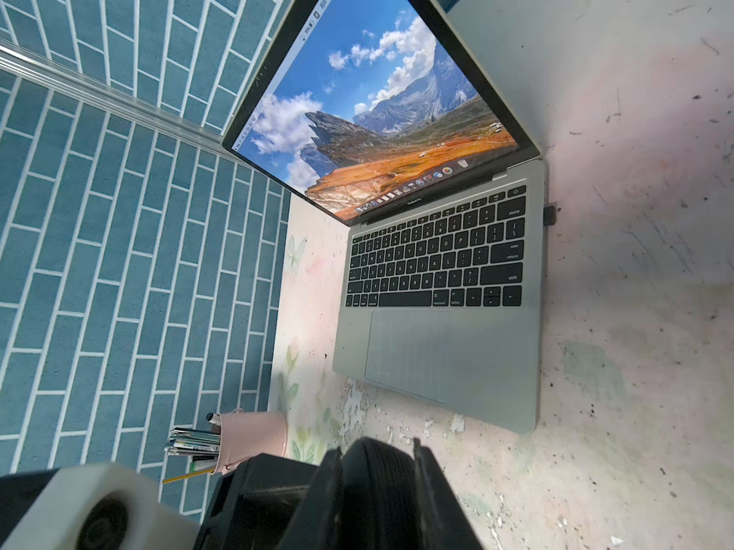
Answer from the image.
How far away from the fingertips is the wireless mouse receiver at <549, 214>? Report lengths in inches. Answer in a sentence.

The straight-line distance between the gripper tips and the wireless mouse receiver at <549, 214> is 9.6 in.

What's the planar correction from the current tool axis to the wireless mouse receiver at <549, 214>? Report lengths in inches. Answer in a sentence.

In the gripper's frame, pointing the fingers straight at the wireless mouse receiver at <549, 214> calls for a shift of 5.8 in right and 0.9 in up.

